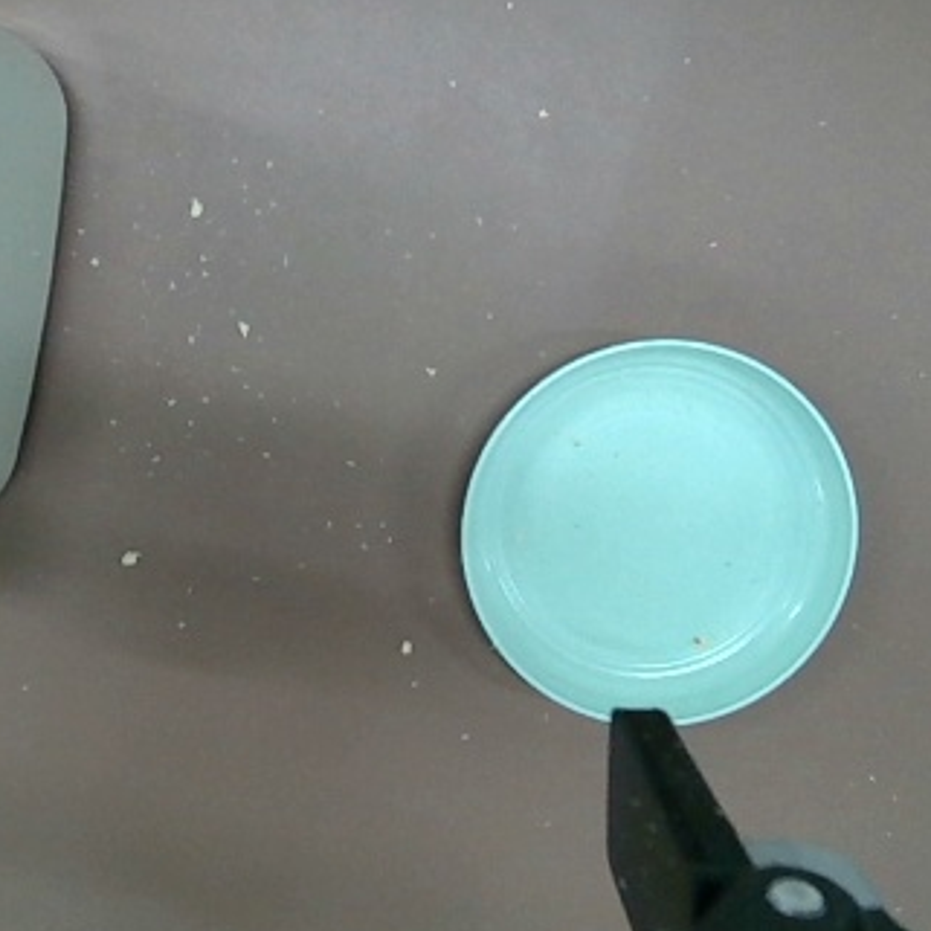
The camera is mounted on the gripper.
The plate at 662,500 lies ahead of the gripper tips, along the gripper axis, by 407 millimetres.
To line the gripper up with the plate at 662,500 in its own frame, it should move 169 millimetres to the right and 72 millimetres down.
